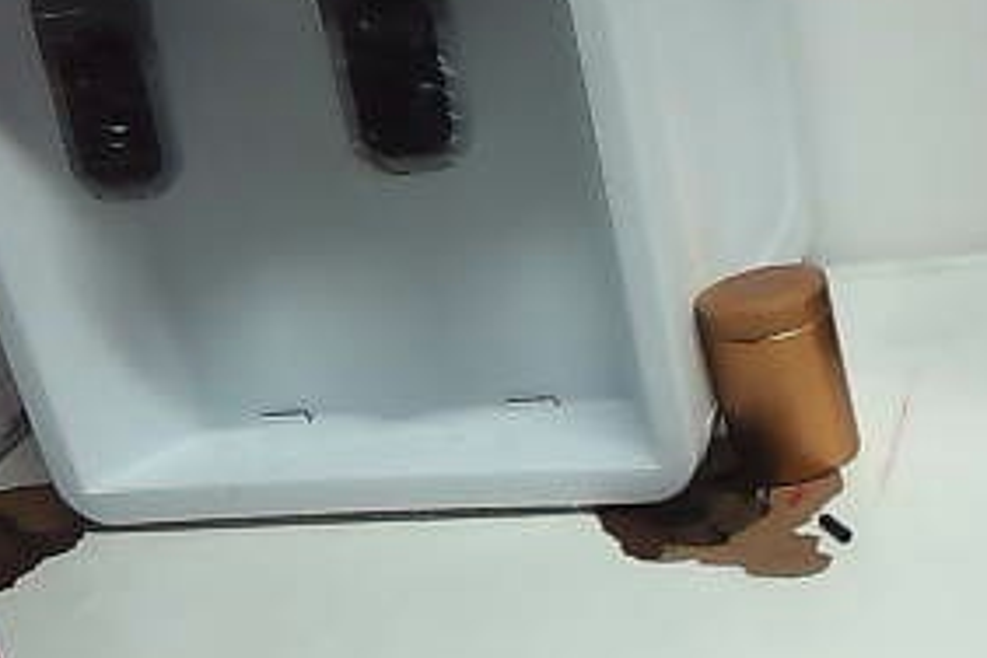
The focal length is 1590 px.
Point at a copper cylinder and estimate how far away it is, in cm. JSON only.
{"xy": [764, 320], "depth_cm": 54.2}
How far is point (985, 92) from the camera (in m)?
0.726
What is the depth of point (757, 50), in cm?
66.0
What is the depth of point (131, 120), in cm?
53.2
